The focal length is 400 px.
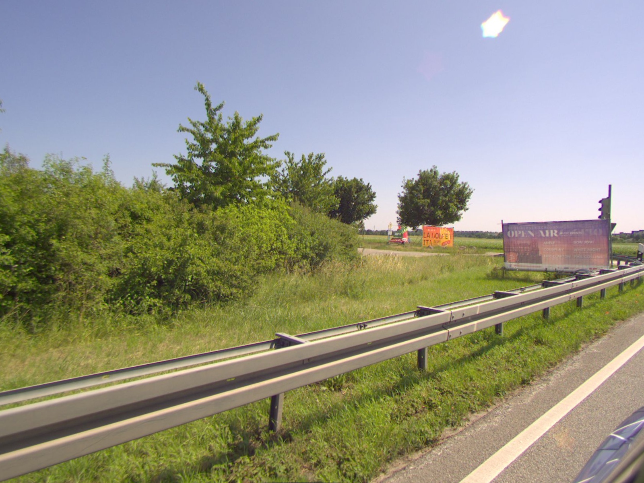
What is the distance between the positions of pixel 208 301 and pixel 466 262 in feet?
53.0

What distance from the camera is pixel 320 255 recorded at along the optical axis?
14.4m

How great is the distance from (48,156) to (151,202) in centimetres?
201

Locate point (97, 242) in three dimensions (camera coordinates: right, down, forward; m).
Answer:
(-3.97, 0.01, 6.89)

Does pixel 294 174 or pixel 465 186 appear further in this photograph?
pixel 465 186

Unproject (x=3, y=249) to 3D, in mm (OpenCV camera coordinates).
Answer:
(-5207, 127, 6285)

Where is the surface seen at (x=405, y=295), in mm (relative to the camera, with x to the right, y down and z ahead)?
(2262, 1406, 11015)

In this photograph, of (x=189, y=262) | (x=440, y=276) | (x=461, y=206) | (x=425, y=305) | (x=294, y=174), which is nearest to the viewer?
(x=189, y=262)

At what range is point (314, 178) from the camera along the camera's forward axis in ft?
75.3

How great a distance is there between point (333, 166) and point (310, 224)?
8444 mm

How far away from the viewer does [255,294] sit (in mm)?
9336

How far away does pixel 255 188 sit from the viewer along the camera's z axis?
14.2 m

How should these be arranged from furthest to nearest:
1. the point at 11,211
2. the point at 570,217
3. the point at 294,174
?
the point at 294,174 > the point at 570,217 > the point at 11,211

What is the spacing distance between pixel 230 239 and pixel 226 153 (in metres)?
4.80

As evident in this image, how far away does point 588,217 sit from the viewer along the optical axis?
14.1 metres

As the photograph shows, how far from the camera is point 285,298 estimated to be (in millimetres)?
9048

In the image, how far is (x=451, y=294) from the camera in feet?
37.3

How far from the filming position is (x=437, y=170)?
2320 inches

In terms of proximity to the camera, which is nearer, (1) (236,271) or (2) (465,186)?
(1) (236,271)

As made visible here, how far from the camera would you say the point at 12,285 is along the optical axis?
19.7 ft

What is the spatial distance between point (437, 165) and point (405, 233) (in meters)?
13.8

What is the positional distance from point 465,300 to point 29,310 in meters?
8.96

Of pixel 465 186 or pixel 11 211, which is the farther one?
pixel 465 186
